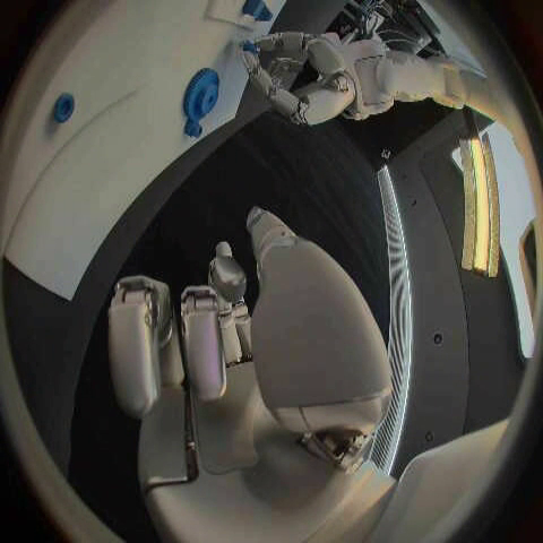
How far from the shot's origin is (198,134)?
0.557 feet

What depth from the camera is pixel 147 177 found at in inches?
5.74

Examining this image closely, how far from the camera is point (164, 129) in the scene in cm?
12.5

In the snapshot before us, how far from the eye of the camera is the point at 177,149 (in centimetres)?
17.2

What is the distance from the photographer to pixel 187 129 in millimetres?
159
